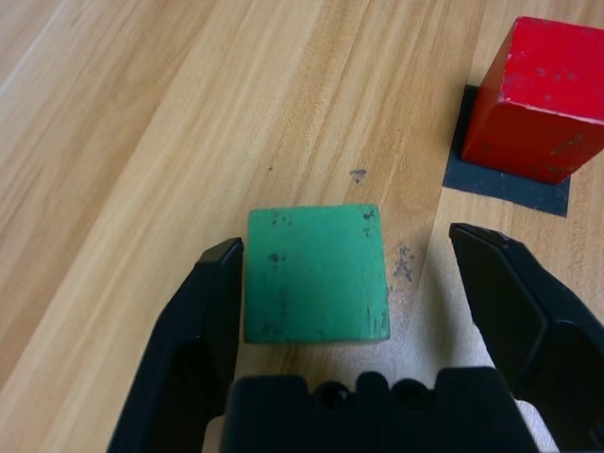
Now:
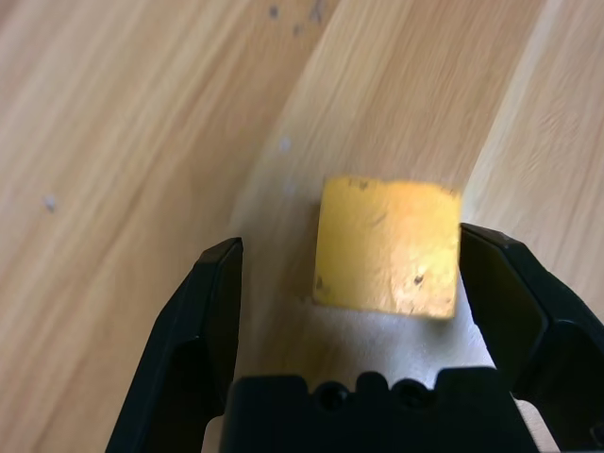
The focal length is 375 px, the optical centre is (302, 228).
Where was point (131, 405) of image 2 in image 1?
on the gripper
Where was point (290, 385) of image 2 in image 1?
on the gripper
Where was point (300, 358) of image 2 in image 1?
out of view
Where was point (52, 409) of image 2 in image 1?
out of view
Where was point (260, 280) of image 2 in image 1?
out of view
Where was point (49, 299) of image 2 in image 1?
out of view
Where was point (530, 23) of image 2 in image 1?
out of view
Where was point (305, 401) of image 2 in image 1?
on the gripper
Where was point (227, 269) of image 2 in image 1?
on the gripper
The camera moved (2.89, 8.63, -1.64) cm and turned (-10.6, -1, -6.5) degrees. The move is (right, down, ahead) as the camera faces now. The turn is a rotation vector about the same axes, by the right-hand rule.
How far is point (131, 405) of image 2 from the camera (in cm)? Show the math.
Match in image 1: it moves with the camera, so can't triangulate
Depth by eye ≈ 6.4 cm
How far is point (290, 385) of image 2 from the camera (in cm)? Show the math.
Match in image 1: it moves with the camera, so can't triangulate
Depth by eye ≈ 6.2 cm
